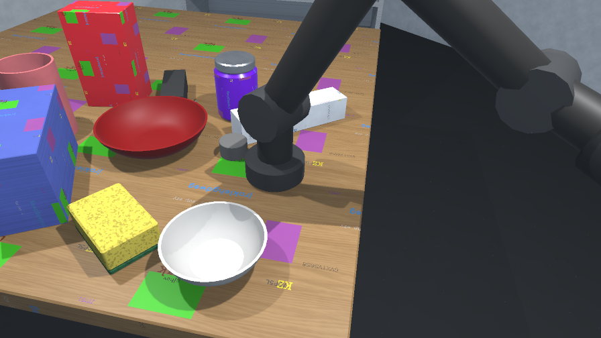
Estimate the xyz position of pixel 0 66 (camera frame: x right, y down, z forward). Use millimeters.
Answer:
(-421, -144, 543)

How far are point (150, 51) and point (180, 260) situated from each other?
2.110 ft

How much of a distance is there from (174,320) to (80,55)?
47.7 centimetres

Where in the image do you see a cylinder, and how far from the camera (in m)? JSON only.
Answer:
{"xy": [233, 146], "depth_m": 0.553}

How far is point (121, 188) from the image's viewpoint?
45.4 cm

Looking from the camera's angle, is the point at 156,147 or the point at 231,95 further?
the point at 231,95

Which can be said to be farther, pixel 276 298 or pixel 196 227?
pixel 196 227

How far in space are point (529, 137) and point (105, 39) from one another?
2034mm

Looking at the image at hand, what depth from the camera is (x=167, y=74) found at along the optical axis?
71.1cm

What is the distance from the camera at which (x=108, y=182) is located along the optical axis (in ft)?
1.70

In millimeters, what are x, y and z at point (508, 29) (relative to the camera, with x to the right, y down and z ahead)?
(177, -118, 329)

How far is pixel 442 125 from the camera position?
205.8cm

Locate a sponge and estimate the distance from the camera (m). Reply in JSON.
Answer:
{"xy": [115, 227], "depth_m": 0.405}

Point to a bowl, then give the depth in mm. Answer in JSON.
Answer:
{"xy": [212, 243], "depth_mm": 434}

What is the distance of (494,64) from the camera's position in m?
0.34

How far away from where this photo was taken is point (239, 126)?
22.94 inches

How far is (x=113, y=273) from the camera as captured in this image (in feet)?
1.31

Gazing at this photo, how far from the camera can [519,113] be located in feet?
1.19

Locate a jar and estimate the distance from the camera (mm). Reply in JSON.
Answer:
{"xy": [233, 79], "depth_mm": 601}

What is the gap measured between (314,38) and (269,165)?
18.7 centimetres
